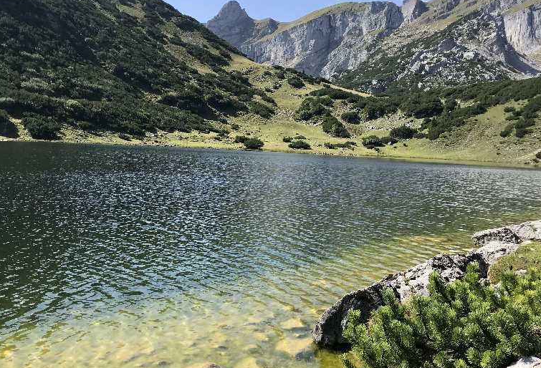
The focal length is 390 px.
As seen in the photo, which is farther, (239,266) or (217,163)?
(217,163)

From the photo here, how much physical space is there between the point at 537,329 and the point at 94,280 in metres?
17.0

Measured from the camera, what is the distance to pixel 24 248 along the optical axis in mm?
22227

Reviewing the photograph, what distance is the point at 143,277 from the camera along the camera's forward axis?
1893 cm

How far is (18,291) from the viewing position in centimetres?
1682

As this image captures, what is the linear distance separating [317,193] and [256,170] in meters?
24.0

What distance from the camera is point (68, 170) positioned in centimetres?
5396

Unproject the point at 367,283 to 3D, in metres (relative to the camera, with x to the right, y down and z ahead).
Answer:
(4.69, 4.76, 18.64)

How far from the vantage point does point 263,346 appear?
514 inches

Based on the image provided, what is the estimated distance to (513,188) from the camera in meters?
54.3

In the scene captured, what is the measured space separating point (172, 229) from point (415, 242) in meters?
16.7

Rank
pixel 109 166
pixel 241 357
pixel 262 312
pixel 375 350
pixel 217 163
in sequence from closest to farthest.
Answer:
pixel 375 350
pixel 241 357
pixel 262 312
pixel 109 166
pixel 217 163

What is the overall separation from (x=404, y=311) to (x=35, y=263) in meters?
17.7

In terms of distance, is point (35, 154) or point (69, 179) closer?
point (69, 179)

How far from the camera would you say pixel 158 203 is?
1453 inches

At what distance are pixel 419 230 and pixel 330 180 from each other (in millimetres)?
30916

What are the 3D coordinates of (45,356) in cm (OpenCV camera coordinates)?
(-667, 514, 1233)

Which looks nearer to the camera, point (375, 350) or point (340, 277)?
point (375, 350)

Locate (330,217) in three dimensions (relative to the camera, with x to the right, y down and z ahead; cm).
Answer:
(522, 288, 3359)

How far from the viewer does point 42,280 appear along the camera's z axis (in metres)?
18.1

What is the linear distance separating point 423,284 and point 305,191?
1319 inches

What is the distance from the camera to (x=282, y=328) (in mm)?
14204

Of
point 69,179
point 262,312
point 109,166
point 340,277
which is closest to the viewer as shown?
point 262,312
